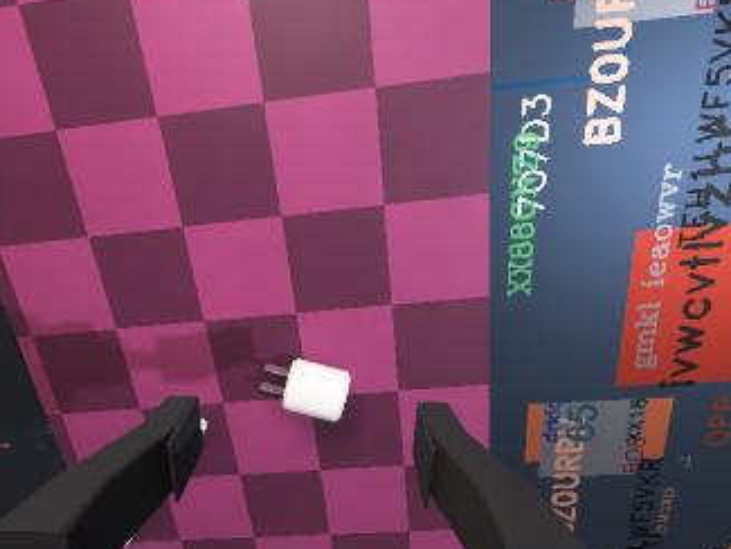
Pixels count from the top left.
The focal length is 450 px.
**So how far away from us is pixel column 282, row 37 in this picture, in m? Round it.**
0.23 m

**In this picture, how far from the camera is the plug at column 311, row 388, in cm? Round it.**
24 cm

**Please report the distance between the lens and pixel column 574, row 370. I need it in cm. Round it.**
27 cm

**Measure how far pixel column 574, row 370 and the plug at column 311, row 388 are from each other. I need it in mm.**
157 mm

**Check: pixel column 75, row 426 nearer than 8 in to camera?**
nope

